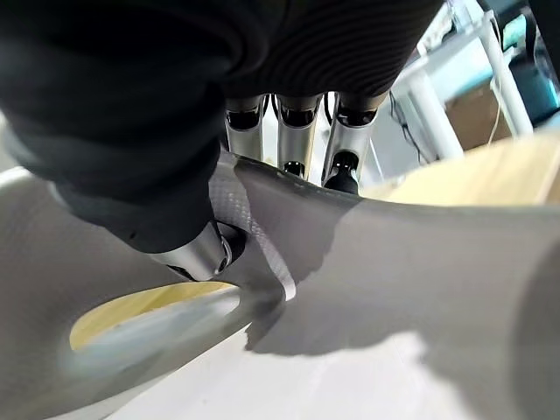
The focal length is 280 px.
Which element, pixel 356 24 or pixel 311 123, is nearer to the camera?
pixel 356 24

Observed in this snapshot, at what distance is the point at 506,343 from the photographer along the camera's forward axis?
0.10m

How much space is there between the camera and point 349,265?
0.387ft

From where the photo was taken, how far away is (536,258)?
0.350ft

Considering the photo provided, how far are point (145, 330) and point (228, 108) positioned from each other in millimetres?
103

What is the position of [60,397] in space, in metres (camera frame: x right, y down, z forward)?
(-0.076, 0.065, 0.102)

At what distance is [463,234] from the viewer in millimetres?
112

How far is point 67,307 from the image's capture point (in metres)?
0.10

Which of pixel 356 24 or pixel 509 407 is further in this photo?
pixel 509 407

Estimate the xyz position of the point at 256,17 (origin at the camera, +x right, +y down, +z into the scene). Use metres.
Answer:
(-0.002, -0.037, 0.050)

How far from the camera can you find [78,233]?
0.295 ft

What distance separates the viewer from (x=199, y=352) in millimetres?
119

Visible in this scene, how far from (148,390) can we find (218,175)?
0.09 meters

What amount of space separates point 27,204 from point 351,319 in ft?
0.39

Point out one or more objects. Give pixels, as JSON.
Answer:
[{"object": "grey slipper", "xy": [420, 263]}]

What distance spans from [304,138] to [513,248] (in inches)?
3.79

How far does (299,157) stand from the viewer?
0.14m

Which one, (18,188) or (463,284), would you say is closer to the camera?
(18,188)
